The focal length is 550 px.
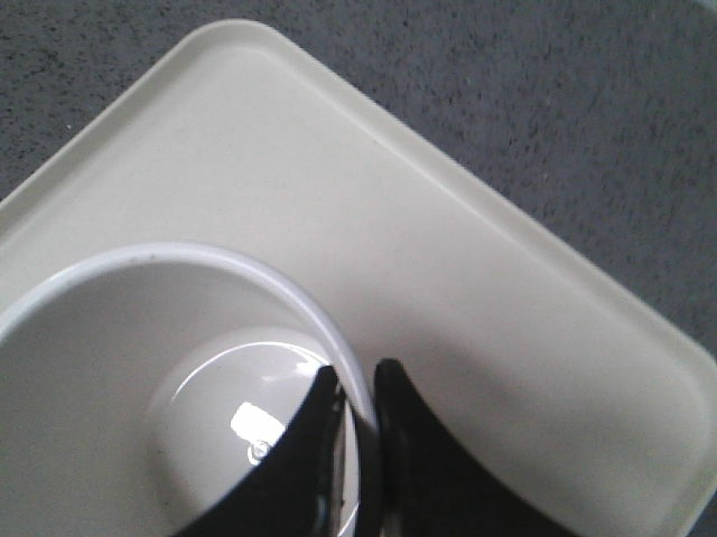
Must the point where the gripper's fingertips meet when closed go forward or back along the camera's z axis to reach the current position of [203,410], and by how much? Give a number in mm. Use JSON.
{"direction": "forward", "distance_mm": 56}

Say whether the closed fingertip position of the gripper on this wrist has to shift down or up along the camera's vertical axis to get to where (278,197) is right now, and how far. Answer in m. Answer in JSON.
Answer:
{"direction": "up", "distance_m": 0.060}

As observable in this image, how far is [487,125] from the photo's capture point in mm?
277

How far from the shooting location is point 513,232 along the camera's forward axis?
0.834 ft

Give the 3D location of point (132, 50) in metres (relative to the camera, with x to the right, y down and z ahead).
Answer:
(-0.117, -0.108, 0.292)

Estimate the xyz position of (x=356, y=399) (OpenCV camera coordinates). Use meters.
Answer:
(0.000, 0.026, 0.098)

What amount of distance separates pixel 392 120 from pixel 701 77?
0.537 feet

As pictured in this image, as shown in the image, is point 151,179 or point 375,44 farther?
point 375,44

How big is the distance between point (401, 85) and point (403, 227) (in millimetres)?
79

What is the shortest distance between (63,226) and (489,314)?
200 mm

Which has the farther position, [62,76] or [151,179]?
[62,76]

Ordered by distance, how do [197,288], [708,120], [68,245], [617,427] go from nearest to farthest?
[197,288] < [617,427] < [68,245] < [708,120]

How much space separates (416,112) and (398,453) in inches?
8.80

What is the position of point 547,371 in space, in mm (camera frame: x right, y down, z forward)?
(82, 50, 237)

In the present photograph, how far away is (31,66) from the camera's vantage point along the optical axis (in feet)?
0.95

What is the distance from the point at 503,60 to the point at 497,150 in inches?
2.08

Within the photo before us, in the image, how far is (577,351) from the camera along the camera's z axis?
0.24 m

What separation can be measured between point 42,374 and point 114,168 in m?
0.16

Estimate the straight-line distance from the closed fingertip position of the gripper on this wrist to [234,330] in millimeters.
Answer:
67

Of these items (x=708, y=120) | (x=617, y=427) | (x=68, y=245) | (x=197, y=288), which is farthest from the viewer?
(x=708, y=120)

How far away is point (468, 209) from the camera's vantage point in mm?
260

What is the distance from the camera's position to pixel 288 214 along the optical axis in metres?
0.26

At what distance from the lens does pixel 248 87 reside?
0.28 metres

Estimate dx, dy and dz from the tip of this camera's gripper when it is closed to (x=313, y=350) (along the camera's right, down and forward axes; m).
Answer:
(-0.016, -0.002, 0.056)

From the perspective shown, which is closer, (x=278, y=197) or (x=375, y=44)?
(x=278, y=197)

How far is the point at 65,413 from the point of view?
0.14 meters

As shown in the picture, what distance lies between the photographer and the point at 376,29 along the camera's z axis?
0.969 feet
